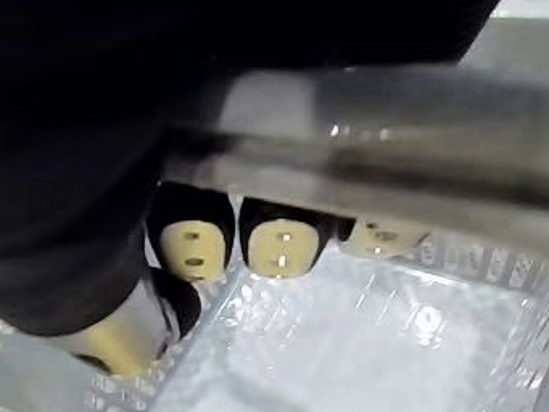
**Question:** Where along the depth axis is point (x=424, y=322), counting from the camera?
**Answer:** Approximately 336 mm.

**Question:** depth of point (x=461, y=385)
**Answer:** Approximately 317 mm.

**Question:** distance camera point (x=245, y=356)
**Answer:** Approximately 359 mm.

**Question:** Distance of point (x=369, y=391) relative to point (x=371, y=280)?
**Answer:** Approximately 78 mm.

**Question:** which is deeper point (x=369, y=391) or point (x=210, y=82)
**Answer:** Point (x=369, y=391).

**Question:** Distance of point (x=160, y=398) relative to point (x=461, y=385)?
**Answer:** Approximately 211 mm.

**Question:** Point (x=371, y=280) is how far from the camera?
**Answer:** Approximately 360 mm.

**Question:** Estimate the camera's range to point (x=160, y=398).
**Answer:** Approximately 353 mm.

